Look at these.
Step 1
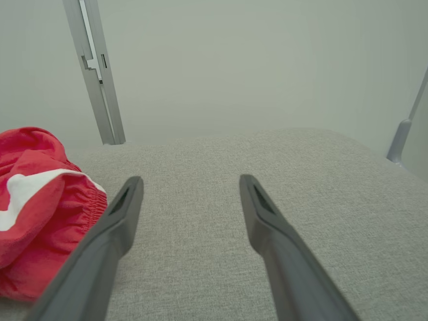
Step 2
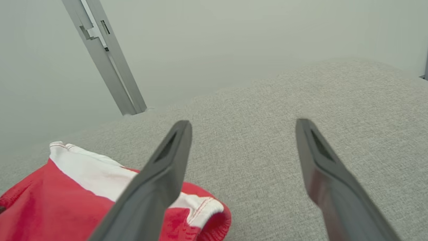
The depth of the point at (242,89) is 17.7 inches.
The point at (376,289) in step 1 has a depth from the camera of 8.3 inches.
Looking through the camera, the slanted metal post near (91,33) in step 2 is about 26.3 inches away.
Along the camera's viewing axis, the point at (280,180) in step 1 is 13.3 inches out.
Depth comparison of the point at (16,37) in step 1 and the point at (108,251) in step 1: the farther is the point at (16,37) in step 1.
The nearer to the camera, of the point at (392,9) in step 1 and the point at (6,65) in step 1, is the point at (6,65) in step 1.
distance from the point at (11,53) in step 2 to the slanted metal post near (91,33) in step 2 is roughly 8.1 inches
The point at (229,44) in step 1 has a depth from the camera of 26.5 inches.
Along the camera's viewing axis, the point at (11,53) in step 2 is 26.3 inches out.
